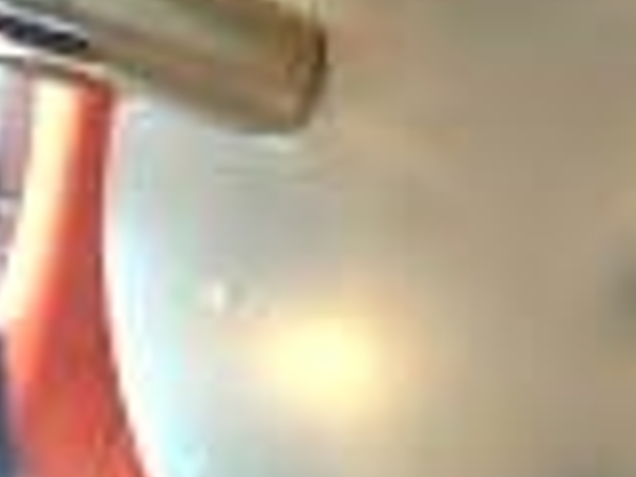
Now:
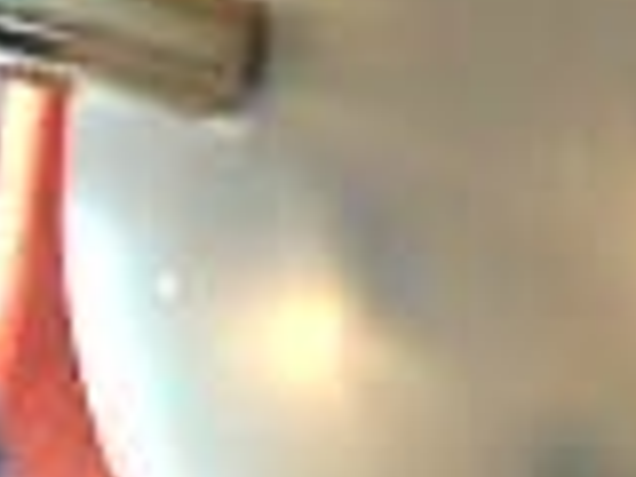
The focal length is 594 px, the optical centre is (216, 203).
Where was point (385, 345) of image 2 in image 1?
[423, 365]
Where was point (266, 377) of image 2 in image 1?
[309, 392]
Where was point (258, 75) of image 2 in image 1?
[317, 96]
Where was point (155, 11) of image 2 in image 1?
[219, 28]
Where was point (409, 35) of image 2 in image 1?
[460, 68]
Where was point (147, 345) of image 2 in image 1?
[184, 356]
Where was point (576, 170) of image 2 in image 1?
[617, 205]
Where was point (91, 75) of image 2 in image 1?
[150, 88]
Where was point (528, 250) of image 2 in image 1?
[569, 278]
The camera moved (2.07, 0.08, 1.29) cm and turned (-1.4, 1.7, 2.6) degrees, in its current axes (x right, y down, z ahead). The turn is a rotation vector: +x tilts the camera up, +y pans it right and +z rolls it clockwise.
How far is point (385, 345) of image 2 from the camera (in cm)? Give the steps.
Match in image 1: (423, 365)
Lens distortion: too large to triangulate
Estimated depth ≈ 29.9 cm
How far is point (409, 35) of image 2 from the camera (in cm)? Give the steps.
Match in image 1: (460, 68)
Lens distortion: too large to triangulate
Estimated depth ≈ 31.0 cm
